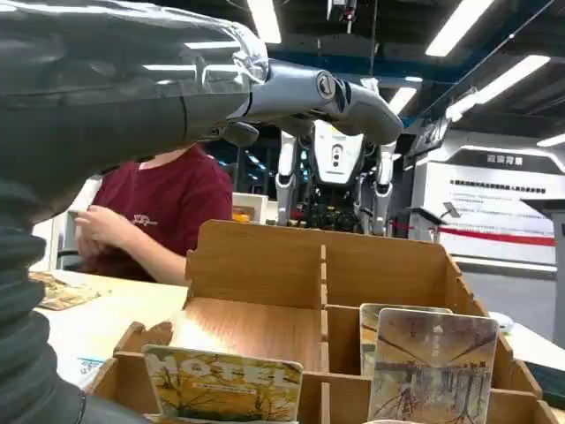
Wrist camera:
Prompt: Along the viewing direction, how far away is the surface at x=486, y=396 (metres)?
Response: around 0.13 metres

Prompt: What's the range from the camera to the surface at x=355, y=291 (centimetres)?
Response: around 27 centimetres

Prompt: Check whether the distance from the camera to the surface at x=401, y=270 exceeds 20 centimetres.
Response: yep

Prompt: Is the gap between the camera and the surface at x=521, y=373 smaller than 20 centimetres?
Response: yep

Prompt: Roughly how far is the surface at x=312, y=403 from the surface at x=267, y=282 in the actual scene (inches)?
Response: around 6 inches

